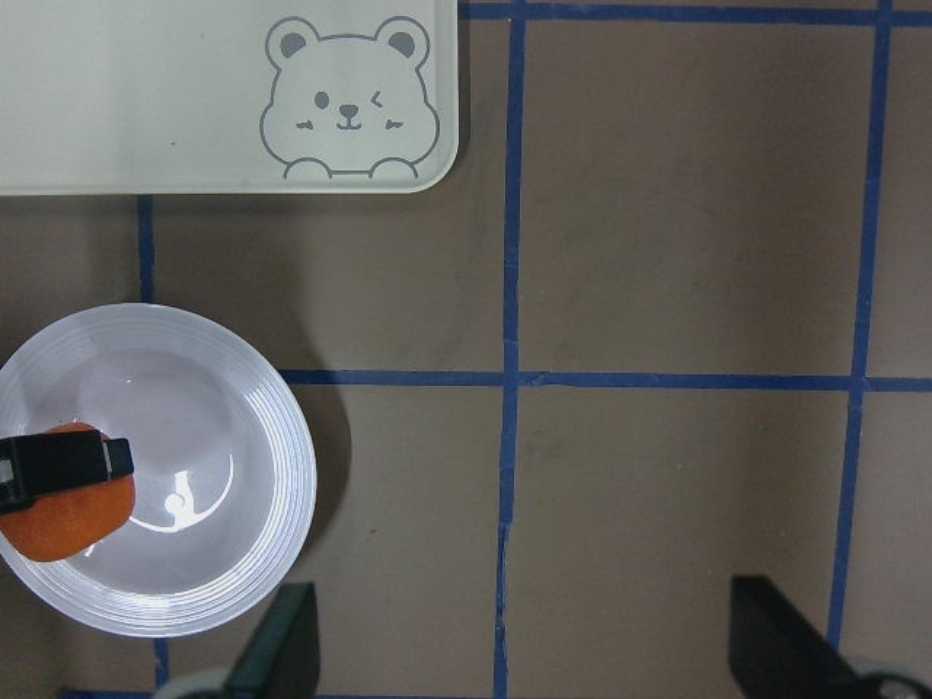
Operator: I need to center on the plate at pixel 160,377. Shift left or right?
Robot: Left.
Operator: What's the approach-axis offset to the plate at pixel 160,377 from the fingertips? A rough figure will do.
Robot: About 29 cm.
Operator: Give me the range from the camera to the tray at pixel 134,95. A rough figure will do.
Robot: About 44 cm.
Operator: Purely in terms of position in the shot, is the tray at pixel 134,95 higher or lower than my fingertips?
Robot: Higher.
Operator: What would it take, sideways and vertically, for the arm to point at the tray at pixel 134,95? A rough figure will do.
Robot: Left 23 cm, then up 19 cm.
